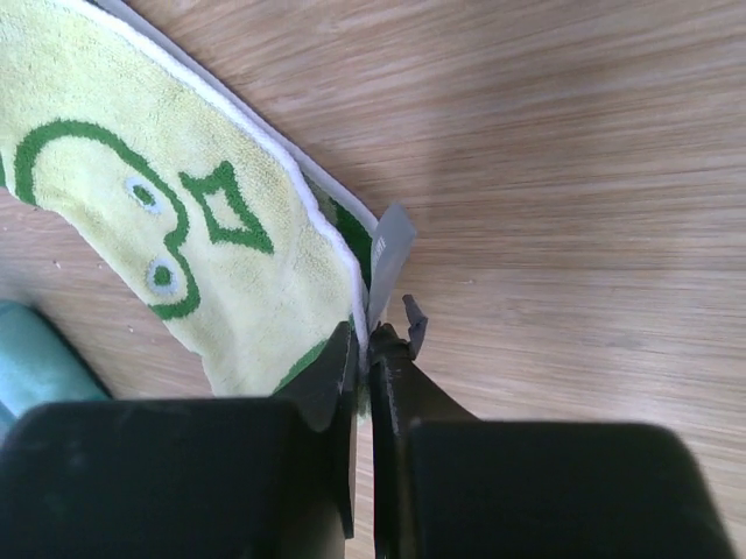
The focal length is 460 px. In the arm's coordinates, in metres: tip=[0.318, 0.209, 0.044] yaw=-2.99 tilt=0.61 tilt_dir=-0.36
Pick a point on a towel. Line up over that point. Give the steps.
Towel: at (180, 185)
Where the gripper would land: (410, 287)
Offset right in the image: about -0.106 m
Offset up in the image: about 0.023 m
Image right, in the arm's axes = (cos(yaw), sin(yaw)) = (cos(-2.99), sin(-2.99)) = (-0.989, -0.151)
Image up, in the arm's axes = (-sin(yaw), cos(yaw)) = (0.151, -0.989)
Move = offset right * image right + offset up * image up = -0.106 * (-0.989, -0.151) + 0.023 * (0.151, -0.989) = (0.108, -0.007) m
Target = tip + move = (0.318, 0.209) + (0.108, -0.007) = (0.426, 0.202) m
Distance to move = sqrt(0.108^2 + (-0.007)^2) = 0.108 m
Already lined up (within 0.02 m)? 0.108 >= 0.02, so no
